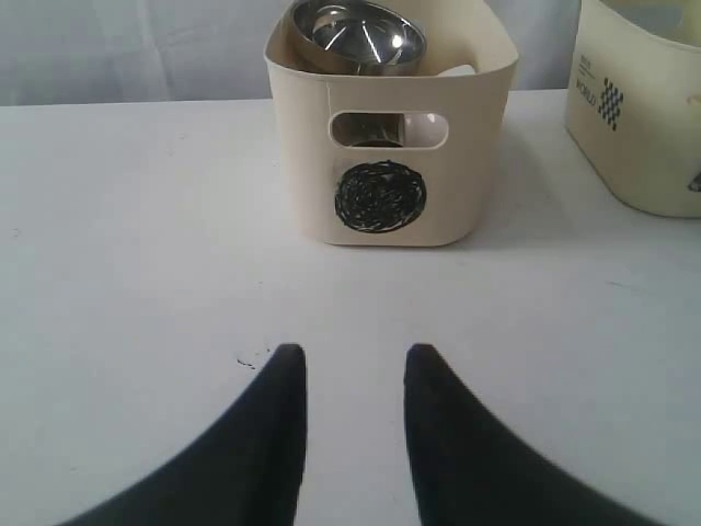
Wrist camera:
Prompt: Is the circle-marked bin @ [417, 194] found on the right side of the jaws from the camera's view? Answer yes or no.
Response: Yes

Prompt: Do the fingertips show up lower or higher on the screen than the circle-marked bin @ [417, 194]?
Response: The fingertips are lower in the 2D image.

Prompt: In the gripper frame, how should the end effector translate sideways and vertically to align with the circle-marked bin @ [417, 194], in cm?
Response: In the end effector's frame, pointing the fingers straight at the circle-marked bin @ [417, 194] calls for a shift of 4.8cm right and 3.5cm down.

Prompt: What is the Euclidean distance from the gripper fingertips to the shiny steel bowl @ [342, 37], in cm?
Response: Straight-line range from the fingertips to the shiny steel bowl @ [342, 37]: 41.9cm.

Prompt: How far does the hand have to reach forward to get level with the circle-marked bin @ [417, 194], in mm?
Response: Ignoring sideways offset, the circle-marked bin @ [417, 194] is ahead of the fingertips along the approach axis by 274mm.

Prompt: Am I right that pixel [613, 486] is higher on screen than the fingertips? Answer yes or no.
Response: No.

